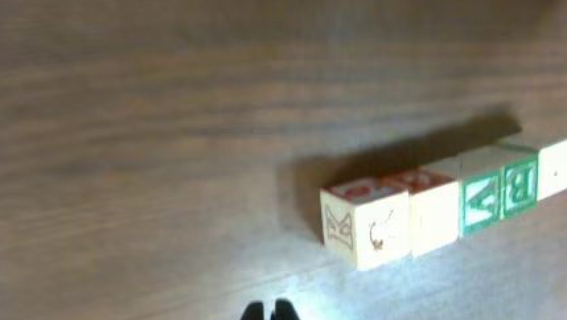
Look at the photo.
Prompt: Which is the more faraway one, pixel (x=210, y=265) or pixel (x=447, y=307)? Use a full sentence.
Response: Of pixel (x=210, y=265) and pixel (x=447, y=307), the one with the larger depth is pixel (x=447, y=307).

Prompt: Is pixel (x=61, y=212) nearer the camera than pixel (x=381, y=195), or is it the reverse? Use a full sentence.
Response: In this photo, of pixel (x=61, y=212) and pixel (x=381, y=195), the one closer to the camera is pixel (x=61, y=212).

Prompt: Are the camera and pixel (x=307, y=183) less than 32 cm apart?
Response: Yes.

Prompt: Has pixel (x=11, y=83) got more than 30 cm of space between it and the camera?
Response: No.

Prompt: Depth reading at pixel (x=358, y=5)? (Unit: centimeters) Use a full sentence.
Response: The distance from the camera to pixel (x=358, y=5) comes out to 19.8 cm.

